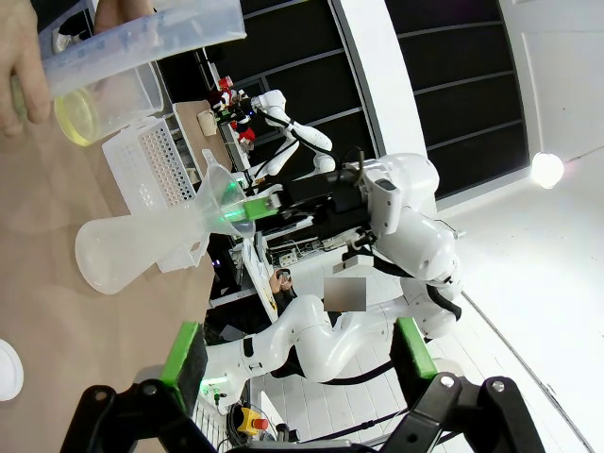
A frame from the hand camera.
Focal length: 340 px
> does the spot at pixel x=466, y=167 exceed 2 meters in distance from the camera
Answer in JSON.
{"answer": true}
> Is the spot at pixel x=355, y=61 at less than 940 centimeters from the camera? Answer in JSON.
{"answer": true}
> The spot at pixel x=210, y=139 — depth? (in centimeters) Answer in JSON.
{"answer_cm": 219.0}
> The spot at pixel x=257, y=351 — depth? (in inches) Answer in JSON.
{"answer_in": 33.5}
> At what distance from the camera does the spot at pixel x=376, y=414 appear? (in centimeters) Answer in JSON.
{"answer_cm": 259.5}
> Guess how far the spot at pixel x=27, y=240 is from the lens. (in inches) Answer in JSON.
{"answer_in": 11.3}
